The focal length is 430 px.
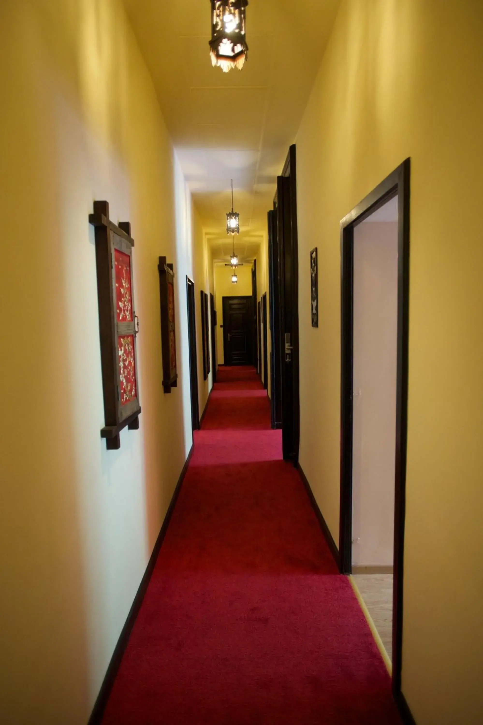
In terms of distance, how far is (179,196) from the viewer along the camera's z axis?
4430mm

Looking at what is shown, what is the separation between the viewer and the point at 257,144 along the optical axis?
408 centimetres

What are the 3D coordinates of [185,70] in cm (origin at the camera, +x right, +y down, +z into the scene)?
(-37, -189, 278)

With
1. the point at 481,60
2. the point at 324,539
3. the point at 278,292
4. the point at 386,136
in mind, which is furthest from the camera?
the point at 278,292

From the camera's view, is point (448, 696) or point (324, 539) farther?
point (324, 539)

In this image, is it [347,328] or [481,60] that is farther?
[347,328]

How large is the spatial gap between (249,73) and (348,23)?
0.92 m

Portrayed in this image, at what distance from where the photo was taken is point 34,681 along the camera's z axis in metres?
1.11

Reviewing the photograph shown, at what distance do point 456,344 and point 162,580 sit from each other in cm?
216

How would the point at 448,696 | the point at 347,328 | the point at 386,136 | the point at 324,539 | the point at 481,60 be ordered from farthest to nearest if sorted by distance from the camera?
the point at 324,539 → the point at 347,328 → the point at 386,136 → the point at 448,696 → the point at 481,60

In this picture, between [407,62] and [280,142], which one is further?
[280,142]

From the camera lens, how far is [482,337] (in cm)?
100

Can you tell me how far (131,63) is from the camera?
92.7 inches

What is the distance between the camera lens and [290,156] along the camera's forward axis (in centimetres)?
406

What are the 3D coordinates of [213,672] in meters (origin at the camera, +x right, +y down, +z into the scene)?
(-0.12, 1.31, 1.82)

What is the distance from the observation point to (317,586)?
2.41 metres

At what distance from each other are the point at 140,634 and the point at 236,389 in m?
7.16

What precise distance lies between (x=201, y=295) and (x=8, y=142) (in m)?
5.85

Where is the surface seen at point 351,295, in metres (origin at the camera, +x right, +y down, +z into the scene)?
(0.59, -0.35, 2.28)

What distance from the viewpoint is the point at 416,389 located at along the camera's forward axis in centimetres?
138

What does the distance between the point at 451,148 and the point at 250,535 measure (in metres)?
2.64

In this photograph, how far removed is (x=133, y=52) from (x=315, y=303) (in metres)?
1.88

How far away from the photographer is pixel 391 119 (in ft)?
5.02
